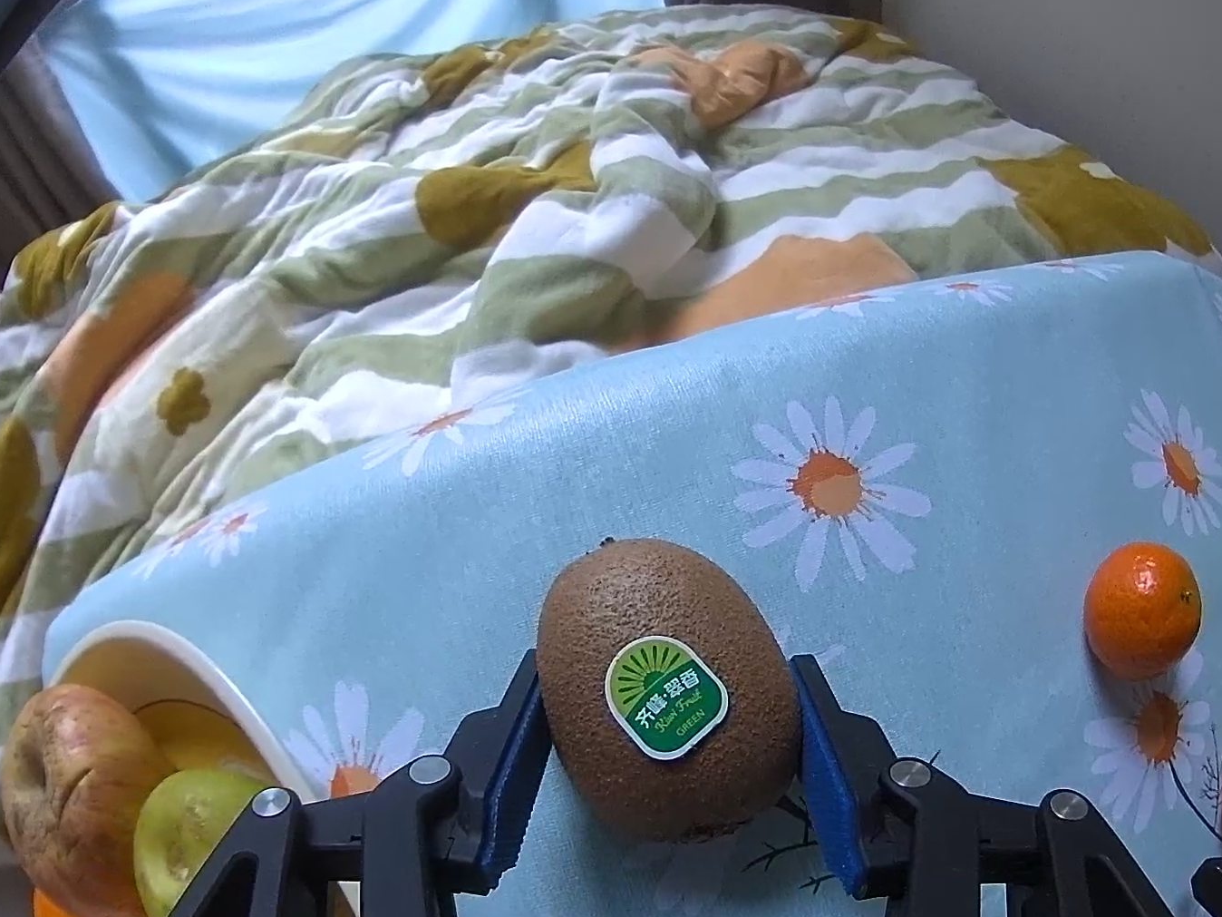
Looking through the camera, the daisy-print tablecloth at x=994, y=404 is about fifteen centimetres away.
From the viewpoint of this photo, the brown kiwi is nine centimetres away.
The brown kiwi measures five centimetres across.
